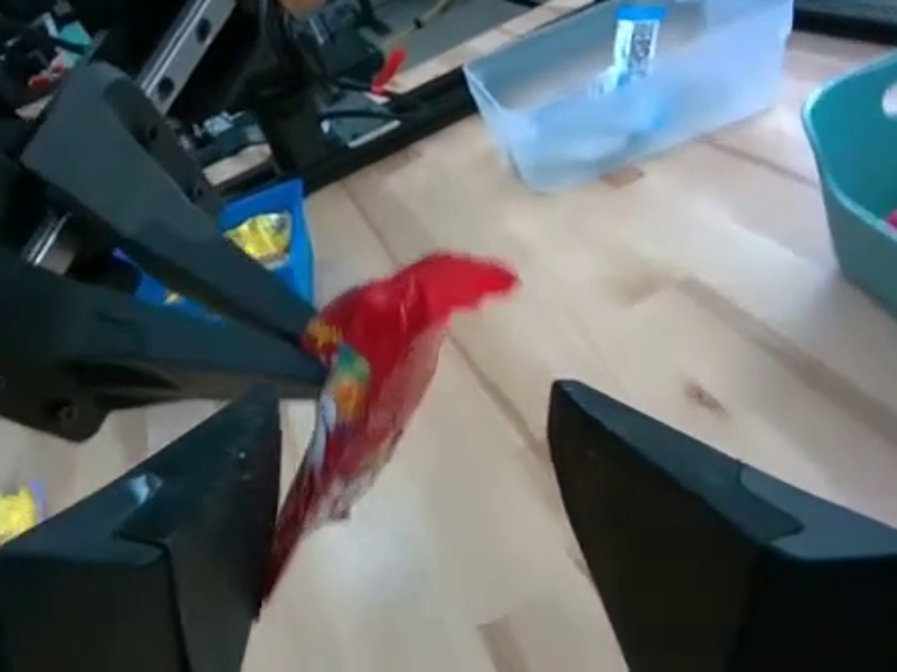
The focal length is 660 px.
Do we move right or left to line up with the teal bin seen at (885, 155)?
right
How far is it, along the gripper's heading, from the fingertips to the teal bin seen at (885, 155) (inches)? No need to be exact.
8 in
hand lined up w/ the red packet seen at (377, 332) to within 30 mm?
yes
